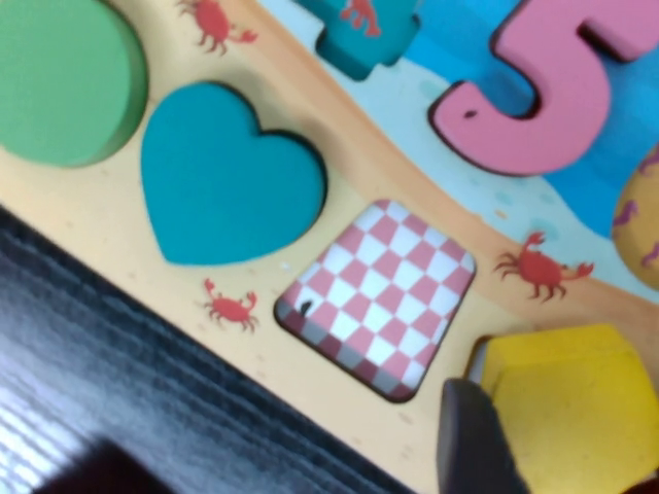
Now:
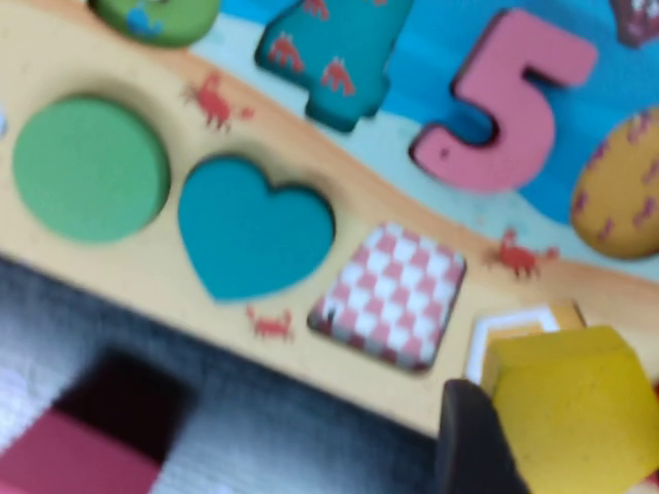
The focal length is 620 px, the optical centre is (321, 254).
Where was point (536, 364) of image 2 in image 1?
moved
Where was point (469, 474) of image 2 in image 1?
on the gripper
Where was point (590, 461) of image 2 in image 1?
moved
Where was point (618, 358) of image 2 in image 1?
moved
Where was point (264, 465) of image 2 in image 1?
out of view
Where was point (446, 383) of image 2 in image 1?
on the gripper
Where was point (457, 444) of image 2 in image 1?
on the gripper
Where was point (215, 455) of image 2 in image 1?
out of view
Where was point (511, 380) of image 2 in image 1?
moved
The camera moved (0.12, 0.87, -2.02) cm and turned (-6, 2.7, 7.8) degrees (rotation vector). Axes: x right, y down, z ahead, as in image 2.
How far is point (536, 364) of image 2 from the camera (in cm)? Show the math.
Same point in image 1: it moved, so can't triangulate
Estimated depth ≈ 10.5 cm
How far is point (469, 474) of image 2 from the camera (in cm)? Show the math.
Same point in image 1: it moves with the camera, so can't triangulate
Estimated depth ≈ 7.9 cm
